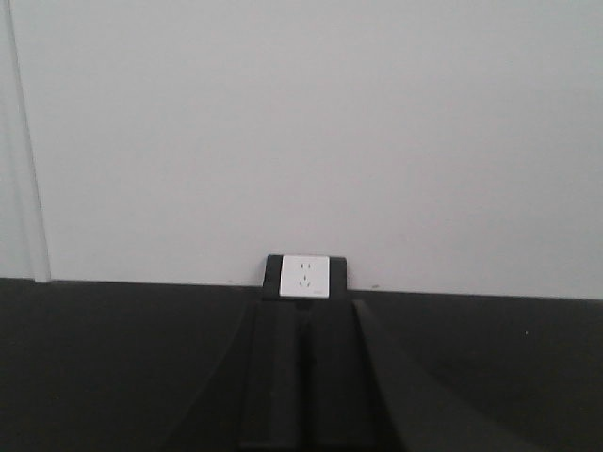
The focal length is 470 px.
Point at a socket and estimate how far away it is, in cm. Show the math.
Location: (304, 273)
Opposite edges: (281, 275), (329, 277)
Span in pixels = sqrt((329 - 281)**2 + (277 - 275)**2) = 48 px
Actual span ~ 8.5 cm
Distance from the camera = focal length * actual span / span in pixels = 470 * 8.5 / 48 = 83.2 cm
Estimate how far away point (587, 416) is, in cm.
56.5
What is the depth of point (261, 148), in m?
0.817
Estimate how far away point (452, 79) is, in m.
0.767
